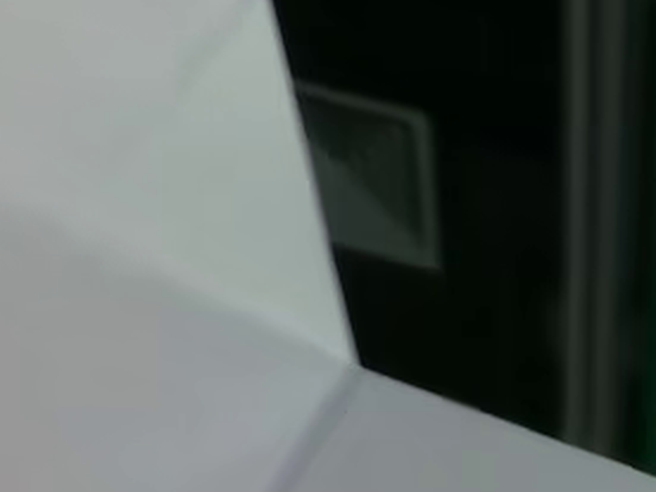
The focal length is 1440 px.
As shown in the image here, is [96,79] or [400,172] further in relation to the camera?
[400,172]

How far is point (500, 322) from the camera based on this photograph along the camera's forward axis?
3.103 meters

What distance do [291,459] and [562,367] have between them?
196.0 cm

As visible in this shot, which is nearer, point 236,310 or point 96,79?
point 96,79

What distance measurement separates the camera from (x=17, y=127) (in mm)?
738

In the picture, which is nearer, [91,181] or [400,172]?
[91,181]

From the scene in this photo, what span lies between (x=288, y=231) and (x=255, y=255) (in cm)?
4.3

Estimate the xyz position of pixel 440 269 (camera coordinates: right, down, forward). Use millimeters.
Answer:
(242, 51, 3100)

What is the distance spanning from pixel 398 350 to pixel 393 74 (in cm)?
74.5

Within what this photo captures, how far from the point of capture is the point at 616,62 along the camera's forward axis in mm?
2499

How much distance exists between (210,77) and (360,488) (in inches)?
15.28

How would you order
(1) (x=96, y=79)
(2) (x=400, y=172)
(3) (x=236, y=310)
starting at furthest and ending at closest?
(2) (x=400, y=172), (3) (x=236, y=310), (1) (x=96, y=79)

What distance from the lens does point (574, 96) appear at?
100.58 inches

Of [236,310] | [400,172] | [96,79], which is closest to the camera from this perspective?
[96,79]

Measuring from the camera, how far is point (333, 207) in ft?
10.276

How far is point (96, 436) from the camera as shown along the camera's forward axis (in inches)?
34.78

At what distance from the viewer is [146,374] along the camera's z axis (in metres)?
0.915

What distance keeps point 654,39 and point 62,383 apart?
1873 millimetres

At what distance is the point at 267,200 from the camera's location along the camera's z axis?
99.0cm

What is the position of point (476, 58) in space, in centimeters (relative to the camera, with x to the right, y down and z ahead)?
(28.0, -35.7, 272.7)

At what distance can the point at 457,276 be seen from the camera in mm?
3087

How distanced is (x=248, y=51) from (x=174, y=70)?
0.265ft

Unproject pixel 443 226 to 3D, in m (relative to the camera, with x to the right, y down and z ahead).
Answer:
(0.241, -0.040, 3.026)
